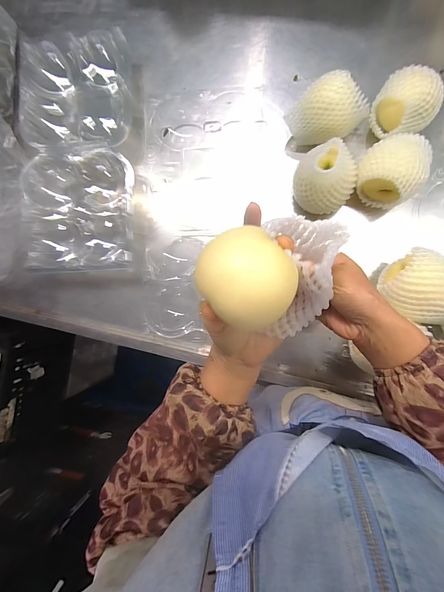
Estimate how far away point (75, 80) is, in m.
0.469
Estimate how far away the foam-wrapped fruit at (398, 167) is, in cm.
41.7
